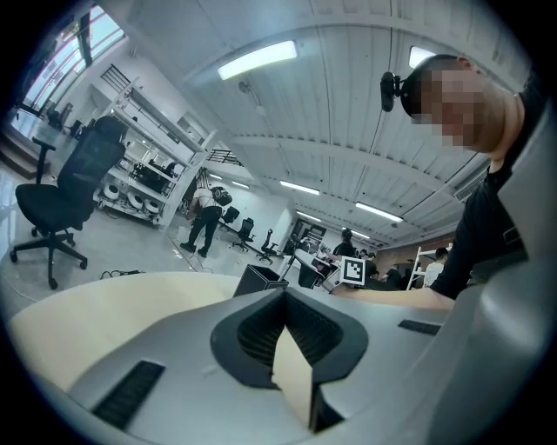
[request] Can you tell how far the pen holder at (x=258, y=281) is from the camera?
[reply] Roughly 0.285 m from the viewpoint.
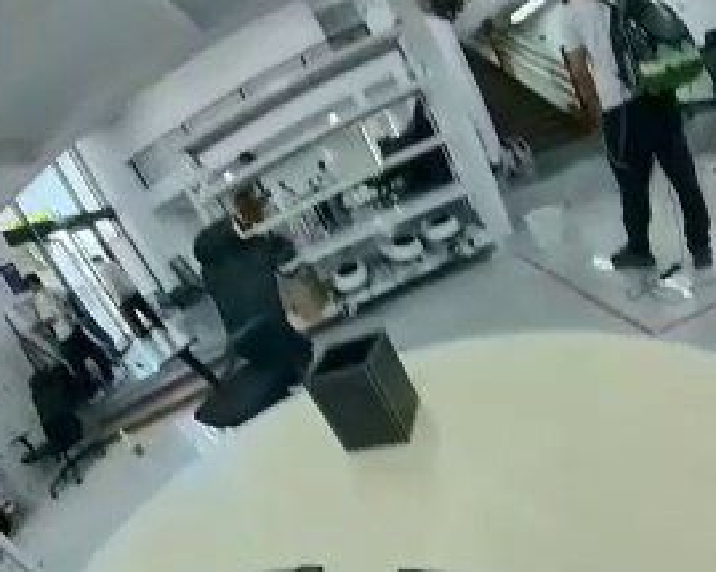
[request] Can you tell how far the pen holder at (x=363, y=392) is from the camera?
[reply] Roughly 0.435 m from the viewpoint.
